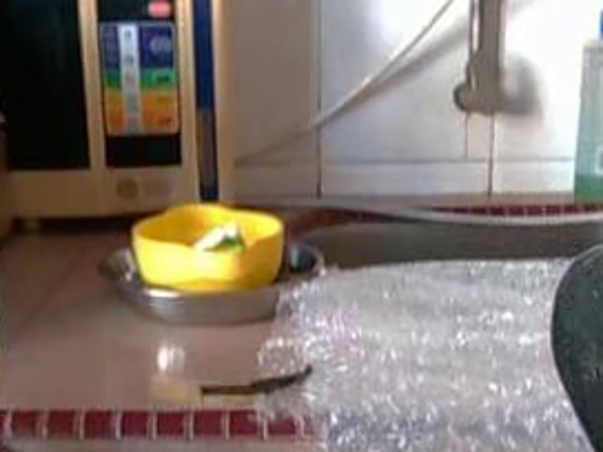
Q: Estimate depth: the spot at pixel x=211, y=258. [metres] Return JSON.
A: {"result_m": 0.586}
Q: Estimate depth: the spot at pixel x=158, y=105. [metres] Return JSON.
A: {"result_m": 0.824}
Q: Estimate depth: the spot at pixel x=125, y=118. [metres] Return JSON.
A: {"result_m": 0.823}
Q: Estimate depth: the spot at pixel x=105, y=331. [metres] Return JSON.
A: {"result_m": 0.600}
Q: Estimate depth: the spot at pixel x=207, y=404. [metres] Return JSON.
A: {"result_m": 0.492}
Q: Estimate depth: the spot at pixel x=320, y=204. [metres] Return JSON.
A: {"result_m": 0.961}
